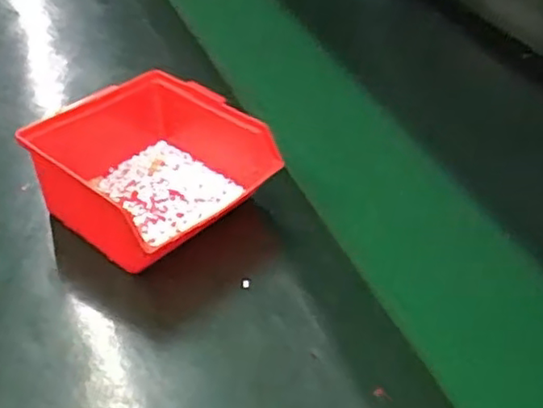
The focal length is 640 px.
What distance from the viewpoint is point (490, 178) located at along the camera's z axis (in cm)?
64.5

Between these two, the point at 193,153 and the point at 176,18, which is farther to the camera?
the point at 176,18

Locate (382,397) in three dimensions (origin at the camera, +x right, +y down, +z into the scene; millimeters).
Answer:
(60, 104, 346)

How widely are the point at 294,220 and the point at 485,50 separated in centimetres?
48.5

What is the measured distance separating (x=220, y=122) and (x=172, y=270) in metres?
0.11

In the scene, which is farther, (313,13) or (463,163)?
(313,13)

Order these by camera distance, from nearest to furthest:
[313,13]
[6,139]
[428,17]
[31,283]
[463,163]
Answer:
[31,283] < [6,139] < [463,163] < [428,17] < [313,13]

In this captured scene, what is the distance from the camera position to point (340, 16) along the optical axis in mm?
1105

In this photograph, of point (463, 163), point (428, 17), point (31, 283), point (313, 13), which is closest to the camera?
point (31, 283)

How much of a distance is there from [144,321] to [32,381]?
0.228ft

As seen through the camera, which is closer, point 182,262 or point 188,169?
point 182,262

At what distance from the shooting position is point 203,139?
48.2 cm

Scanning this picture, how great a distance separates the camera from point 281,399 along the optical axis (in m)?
0.34

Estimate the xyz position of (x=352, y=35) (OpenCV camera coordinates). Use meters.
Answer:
(0.140, -0.291, 1.112)

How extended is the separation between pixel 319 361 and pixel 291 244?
0.10 metres

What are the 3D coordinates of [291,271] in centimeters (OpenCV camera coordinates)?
(1.3, 4.3, 41.6)

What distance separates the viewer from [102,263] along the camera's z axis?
427 millimetres

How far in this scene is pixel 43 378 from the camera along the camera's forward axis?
35.4 centimetres

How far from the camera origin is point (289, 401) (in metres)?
0.34

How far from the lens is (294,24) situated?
76.4cm

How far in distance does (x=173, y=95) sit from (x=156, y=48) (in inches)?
8.51

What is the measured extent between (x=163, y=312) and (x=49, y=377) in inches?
2.91

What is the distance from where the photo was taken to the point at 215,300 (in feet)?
1.32
